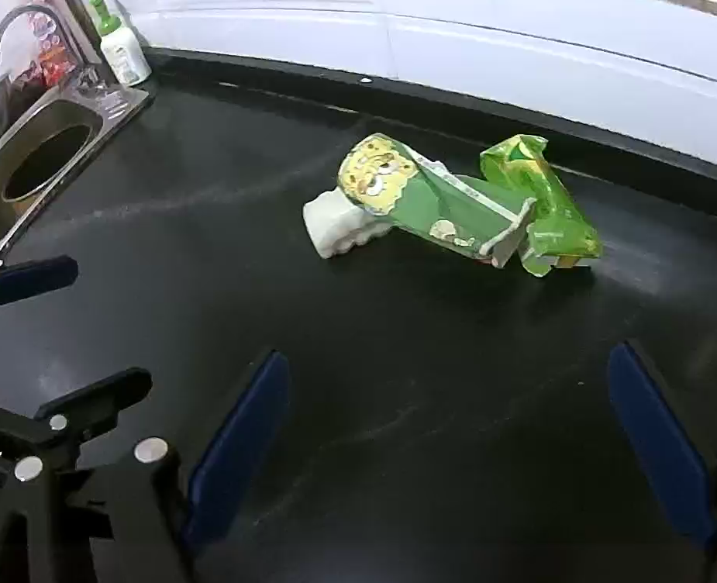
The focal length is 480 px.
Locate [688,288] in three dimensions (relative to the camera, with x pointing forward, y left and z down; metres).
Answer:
(0.283, -0.235, 0.004)

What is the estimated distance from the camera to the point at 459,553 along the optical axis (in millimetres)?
245

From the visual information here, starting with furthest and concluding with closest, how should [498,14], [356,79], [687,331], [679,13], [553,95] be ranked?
[356,79] → [553,95] → [498,14] → [687,331] → [679,13]

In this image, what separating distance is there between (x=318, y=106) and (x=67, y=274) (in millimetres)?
367

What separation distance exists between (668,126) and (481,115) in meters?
0.163

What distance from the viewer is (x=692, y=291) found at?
28.0 centimetres

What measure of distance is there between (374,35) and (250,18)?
18.7cm

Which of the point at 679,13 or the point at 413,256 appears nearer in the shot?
the point at 679,13

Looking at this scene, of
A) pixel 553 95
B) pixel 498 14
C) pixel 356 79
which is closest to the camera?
pixel 498 14

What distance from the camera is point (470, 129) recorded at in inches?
16.08

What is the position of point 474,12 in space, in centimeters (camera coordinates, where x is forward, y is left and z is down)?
(31.9, -8.5, -21.9)

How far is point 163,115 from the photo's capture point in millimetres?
611

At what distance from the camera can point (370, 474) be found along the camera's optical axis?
0.286 m

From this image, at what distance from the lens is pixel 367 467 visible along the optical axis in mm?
289

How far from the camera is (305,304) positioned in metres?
0.370

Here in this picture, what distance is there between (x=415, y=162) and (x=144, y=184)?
36.4cm

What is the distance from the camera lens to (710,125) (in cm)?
26.2

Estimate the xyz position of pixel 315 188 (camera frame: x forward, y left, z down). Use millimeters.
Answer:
(437, 41, -95)

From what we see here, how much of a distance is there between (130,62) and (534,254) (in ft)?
2.431

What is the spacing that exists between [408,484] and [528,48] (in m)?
0.327

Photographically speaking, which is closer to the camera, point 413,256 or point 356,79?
point 413,256

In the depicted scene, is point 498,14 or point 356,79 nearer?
point 498,14

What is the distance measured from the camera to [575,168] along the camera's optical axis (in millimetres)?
364
